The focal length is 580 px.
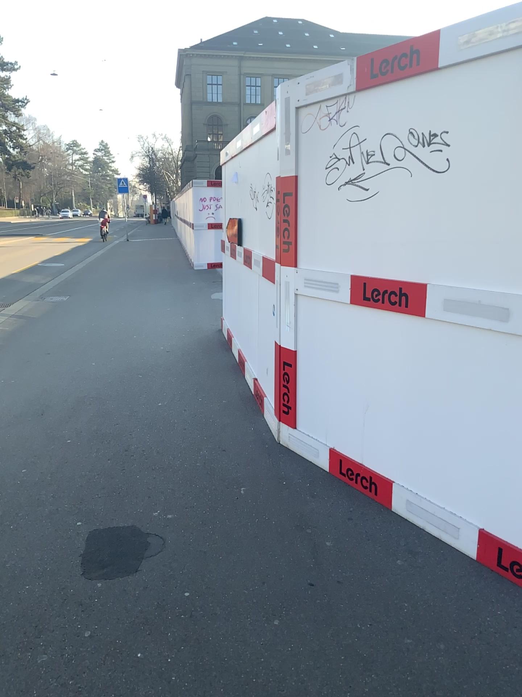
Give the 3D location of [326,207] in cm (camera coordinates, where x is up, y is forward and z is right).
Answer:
(70, 301, 35)

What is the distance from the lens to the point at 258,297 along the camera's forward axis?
170 inches

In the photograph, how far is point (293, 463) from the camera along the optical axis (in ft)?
11.1

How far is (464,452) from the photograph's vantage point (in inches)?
96.0

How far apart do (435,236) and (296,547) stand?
4.83ft

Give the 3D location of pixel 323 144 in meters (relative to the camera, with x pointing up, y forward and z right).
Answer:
(1.01, 2.96, 0.33)

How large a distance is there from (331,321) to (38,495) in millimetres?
1817

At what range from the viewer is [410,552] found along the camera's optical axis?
249 centimetres

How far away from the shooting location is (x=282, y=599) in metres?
2.20

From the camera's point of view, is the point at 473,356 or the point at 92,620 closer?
the point at 92,620

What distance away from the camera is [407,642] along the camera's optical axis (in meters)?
1.96

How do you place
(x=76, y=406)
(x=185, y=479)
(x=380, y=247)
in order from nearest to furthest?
(x=380, y=247), (x=185, y=479), (x=76, y=406)

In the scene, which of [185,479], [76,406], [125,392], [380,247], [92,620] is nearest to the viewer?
[92,620]

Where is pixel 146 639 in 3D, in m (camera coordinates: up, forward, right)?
(-1.04, 2.00, -0.39)

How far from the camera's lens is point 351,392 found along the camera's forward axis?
304cm

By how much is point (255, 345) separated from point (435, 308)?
2119mm

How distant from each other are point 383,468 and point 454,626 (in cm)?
92

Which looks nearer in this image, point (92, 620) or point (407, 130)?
point (92, 620)

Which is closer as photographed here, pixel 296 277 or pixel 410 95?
pixel 410 95

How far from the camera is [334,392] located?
316cm

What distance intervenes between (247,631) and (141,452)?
1694mm

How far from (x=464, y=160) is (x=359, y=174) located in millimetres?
625

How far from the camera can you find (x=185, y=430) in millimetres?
3887
